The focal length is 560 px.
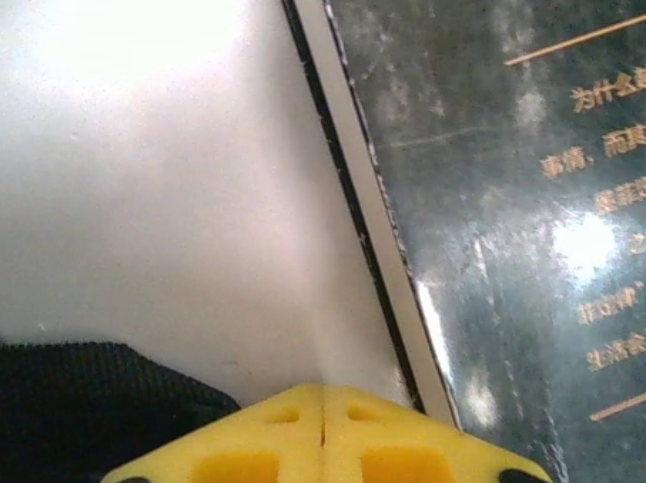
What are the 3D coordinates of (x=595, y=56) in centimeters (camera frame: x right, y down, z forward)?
(4.2, -2.9, 8.5)

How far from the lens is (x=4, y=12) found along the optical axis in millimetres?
74

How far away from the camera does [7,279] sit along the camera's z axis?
8.2 centimetres

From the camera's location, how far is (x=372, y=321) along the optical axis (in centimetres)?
9.2

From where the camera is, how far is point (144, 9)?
0.076 meters

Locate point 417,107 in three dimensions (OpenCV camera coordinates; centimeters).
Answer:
(1.4, -2.0, 8.3)

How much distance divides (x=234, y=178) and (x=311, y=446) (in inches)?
1.53

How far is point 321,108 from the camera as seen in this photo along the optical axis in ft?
0.273

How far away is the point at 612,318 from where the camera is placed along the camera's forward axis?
0.095 meters

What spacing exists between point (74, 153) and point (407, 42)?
0.167 feet

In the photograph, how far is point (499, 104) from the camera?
85 mm

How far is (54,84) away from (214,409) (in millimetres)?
54

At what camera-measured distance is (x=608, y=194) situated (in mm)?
90

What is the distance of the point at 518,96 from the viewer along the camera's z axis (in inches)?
3.33

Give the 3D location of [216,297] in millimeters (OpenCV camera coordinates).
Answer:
(-17, 9, 88)

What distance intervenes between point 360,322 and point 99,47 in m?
0.057

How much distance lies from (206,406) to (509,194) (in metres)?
0.058

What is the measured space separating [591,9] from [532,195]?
3.0 centimetres
